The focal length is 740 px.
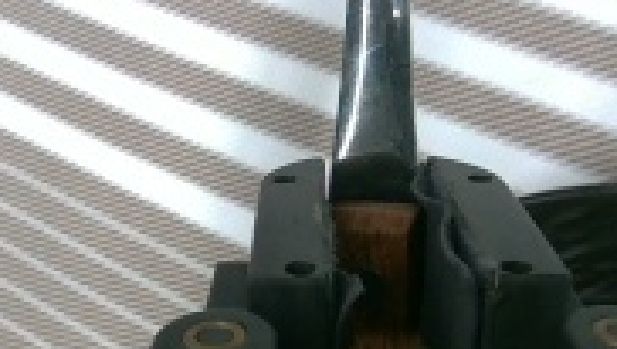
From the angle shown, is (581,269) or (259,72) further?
(259,72)

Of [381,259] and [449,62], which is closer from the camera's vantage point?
[381,259]

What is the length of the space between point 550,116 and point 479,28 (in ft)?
0.098

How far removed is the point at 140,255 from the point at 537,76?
131mm

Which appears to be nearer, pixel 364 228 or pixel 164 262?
pixel 364 228

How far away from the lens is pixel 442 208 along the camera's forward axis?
0.097 m

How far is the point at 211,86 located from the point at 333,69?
0.129 feet

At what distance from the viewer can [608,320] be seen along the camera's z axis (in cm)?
7.7

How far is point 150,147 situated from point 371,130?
0.143m

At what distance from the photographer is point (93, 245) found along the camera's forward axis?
24.3cm

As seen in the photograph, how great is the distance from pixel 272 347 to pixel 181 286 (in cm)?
16.3

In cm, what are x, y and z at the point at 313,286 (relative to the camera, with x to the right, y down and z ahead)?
(0.1, 1.2, 7.9)

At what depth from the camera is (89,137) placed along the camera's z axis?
9.58 inches

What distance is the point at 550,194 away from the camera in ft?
0.546

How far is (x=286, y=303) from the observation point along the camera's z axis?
0.079 m

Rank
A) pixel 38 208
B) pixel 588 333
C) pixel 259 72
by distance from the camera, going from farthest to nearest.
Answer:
1. pixel 38 208
2. pixel 259 72
3. pixel 588 333

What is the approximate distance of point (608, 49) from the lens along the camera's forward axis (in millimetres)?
184

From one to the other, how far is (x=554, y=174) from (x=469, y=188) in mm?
95

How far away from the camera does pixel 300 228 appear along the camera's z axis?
0.294ft

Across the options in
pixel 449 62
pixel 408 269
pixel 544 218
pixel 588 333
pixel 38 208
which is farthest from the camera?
pixel 38 208

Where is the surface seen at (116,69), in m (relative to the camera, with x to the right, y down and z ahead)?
(-0.061, -0.033, 0.239)

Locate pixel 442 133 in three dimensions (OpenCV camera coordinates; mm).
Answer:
(36, -11, 199)

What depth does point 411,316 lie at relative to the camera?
3.89 inches
